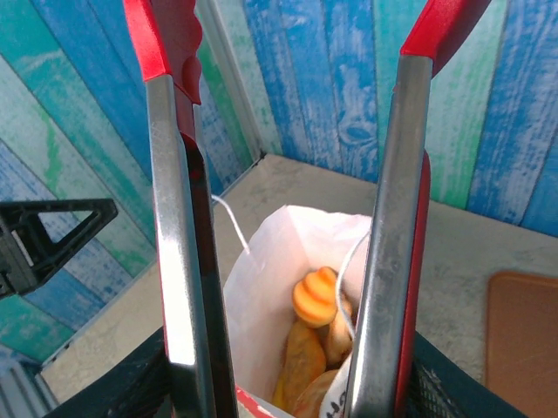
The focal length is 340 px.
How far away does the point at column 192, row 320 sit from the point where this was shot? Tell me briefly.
About 66 mm from the camera.

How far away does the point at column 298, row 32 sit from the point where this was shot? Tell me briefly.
About 655 mm from the camera.

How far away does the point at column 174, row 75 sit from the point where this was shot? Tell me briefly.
About 79 mm from the camera.

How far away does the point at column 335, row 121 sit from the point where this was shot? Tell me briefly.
About 750 mm from the camera.

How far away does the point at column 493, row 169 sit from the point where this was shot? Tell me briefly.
About 589 mm from the camera.

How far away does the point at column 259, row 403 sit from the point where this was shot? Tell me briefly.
About 270 mm from the camera.

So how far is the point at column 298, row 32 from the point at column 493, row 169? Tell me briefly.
Around 436 mm, point to point.

